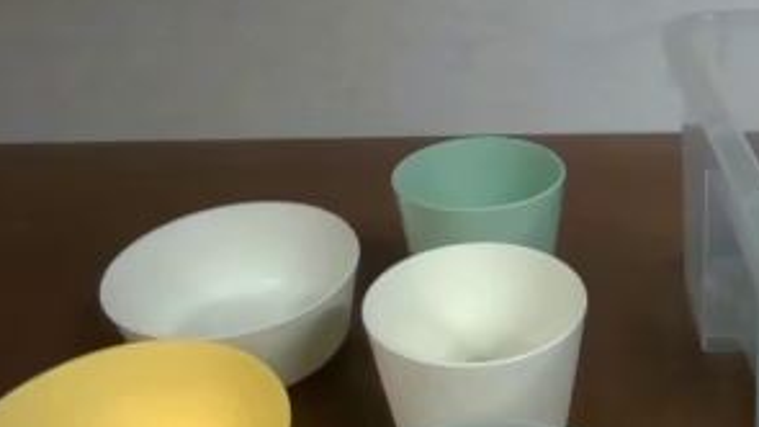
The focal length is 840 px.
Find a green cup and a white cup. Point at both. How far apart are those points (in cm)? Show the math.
Green cup: at (477, 186), depth: about 41.0 cm
White cup: at (472, 309), depth: about 33.1 cm
Offset in the image plane: about 5.4 cm
Depth offset = 41.0 - 33.1 = 7.9 cm
Total distance = sqrt(offset in the image plane^2 + depth offset^2) = sqrt(5.4^2 + 7.9^2) = 9.6 cm
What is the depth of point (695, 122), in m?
0.315
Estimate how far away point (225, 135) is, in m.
0.653
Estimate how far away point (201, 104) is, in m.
0.641
